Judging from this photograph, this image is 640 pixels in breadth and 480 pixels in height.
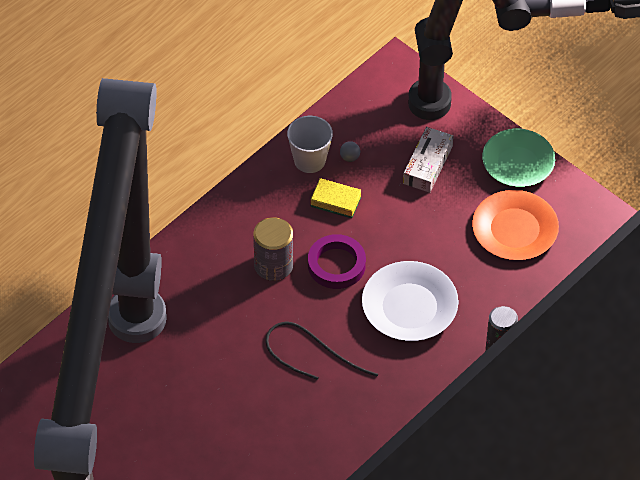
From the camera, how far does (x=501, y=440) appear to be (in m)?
4.854

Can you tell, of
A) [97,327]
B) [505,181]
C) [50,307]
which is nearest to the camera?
[97,327]

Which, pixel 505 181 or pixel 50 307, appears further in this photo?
pixel 50 307

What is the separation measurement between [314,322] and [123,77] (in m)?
1.460

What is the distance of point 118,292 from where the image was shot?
5002 millimetres

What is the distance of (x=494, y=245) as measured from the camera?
17.173 ft

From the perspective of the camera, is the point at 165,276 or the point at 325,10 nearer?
the point at 165,276

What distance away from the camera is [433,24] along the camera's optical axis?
17.129 ft

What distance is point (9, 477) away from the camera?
494.2 cm

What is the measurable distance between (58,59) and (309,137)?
1.270 m

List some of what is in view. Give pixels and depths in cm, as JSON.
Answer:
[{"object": "box", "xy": [428, 159], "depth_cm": 532.1}, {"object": "plate", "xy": [515, 224], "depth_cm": 527.2}]

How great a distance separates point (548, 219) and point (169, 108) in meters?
1.380

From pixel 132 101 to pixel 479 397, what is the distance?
770 millimetres

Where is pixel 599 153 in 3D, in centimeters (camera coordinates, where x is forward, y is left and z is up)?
(630.6, -64.1, 19.8)

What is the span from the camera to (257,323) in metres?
5.140

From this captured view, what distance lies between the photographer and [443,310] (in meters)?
5.148

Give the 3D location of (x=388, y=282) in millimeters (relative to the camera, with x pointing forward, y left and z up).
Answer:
(5184, -129, -80)

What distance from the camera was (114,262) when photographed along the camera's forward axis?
181.21 inches
